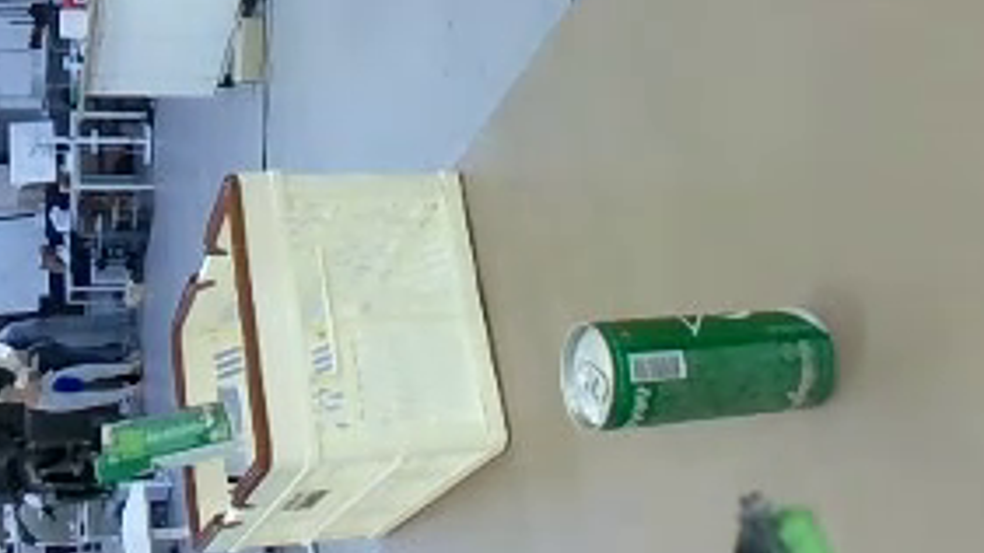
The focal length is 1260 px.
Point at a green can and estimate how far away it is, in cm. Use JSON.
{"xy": [642, 372], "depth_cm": 56.9}
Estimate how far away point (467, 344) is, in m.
1.026
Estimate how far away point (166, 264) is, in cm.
538.6
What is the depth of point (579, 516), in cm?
88.3
